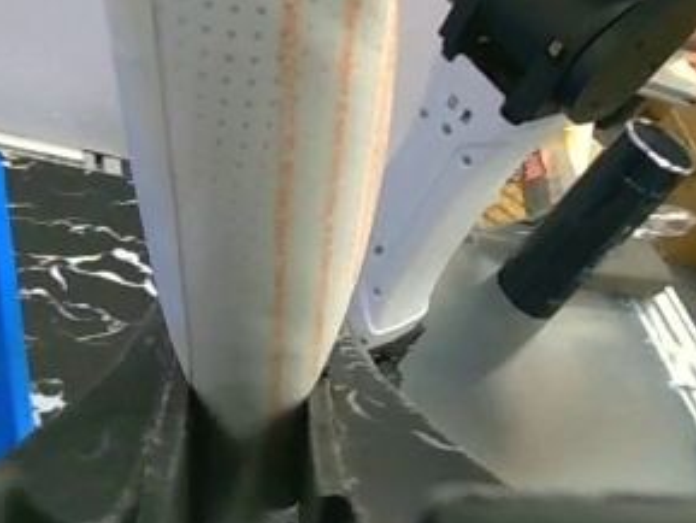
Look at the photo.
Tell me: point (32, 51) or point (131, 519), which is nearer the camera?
point (131, 519)
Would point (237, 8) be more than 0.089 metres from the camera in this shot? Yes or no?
no
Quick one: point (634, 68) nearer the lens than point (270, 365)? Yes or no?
no
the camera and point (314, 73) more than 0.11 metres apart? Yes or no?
no
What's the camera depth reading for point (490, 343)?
0.89 metres
